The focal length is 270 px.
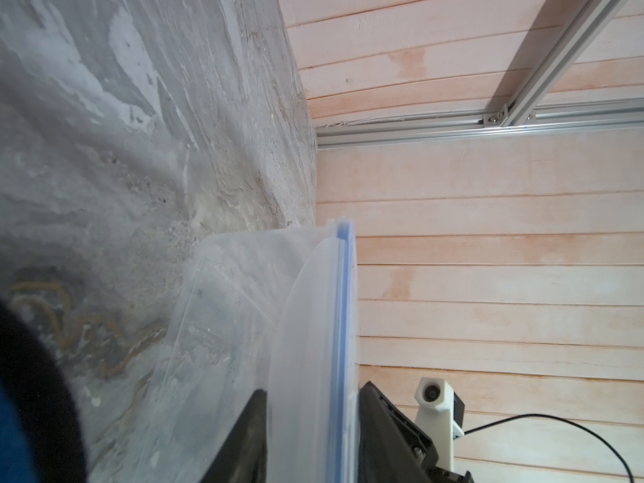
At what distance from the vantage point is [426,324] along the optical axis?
523 mm

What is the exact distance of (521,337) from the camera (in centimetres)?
49.6

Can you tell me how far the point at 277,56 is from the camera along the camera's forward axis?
295 millimetres

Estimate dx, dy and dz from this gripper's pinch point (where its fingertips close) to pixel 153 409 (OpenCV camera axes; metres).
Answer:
(-0.073, 0.017, 0.023)

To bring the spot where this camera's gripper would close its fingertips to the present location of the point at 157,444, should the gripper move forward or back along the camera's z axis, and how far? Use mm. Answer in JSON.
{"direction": "forward", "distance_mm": 25}

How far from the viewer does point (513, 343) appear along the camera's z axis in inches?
19.54

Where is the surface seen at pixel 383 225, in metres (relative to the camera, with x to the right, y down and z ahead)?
(0.126, -0.030, 0.564)

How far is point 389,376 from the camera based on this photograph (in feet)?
1.697

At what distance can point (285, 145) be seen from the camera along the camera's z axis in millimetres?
322

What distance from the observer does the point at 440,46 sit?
16.17 inches

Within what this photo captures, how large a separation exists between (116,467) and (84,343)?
0.049m

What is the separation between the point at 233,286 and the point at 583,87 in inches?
25.45

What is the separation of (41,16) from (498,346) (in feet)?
2.074

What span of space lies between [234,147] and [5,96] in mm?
129

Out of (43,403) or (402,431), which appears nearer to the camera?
(43,403)

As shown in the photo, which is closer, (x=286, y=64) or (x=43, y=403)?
(x=43, y=403)

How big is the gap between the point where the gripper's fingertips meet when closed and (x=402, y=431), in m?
0.187

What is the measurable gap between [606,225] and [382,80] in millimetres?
480

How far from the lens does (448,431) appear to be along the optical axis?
264 mm

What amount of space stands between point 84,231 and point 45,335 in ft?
0.103

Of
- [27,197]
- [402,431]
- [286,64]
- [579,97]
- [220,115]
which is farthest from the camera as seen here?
[579,97]

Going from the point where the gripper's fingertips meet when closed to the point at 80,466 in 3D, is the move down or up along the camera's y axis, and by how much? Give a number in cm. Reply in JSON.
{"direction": "down", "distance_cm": 1.7}

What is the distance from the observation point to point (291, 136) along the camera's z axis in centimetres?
34.7

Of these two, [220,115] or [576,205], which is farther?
[576,205]

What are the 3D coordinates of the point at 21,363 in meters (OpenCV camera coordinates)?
(-0.083, 0.031, 0.072)

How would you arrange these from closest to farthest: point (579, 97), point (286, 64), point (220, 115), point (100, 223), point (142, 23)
point (100, 223), point (142, 23), point (220, 115), point (286, 64), point (579, 97)

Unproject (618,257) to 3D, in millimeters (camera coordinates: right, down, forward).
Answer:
(534, 27, 497)
